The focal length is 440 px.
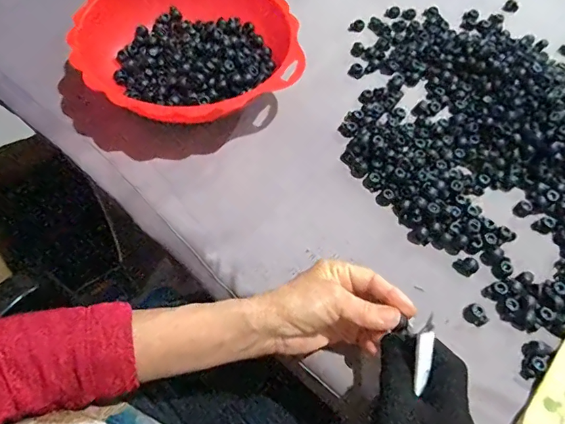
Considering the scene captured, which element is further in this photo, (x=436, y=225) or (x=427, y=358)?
(x=436, y=225)

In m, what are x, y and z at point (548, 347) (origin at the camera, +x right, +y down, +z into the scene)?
(0.232, 0.118, 0.404)

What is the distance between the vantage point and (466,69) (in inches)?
22.20

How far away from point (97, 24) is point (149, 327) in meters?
0.362

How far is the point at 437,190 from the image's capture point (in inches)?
18.18

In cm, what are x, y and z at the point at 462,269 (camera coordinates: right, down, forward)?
(17.3, 5.4, 43.8)

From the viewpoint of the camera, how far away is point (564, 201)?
0.481 metres

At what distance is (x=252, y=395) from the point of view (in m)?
0.430

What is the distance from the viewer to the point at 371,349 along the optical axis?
0.361 metres

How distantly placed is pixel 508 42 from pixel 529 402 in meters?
0.457

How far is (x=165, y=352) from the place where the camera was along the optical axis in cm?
32.8

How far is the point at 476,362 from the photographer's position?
1.313ft

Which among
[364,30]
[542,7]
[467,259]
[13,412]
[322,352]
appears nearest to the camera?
[13,412]

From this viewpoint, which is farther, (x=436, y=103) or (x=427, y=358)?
(x=436, y=103)

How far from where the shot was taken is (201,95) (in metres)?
0.469

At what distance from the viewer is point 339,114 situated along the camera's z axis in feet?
1.719

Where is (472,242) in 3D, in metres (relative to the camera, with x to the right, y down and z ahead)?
(0.186, 0.029, 0.447)

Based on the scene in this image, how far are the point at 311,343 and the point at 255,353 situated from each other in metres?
0.045

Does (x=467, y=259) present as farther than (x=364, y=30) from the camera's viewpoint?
No

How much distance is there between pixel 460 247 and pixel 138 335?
1.024 feet

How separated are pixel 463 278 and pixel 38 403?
37.7 cm

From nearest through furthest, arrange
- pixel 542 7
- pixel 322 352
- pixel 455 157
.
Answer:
pixel 322 352 → pixel 455 157 → pixel 542 7
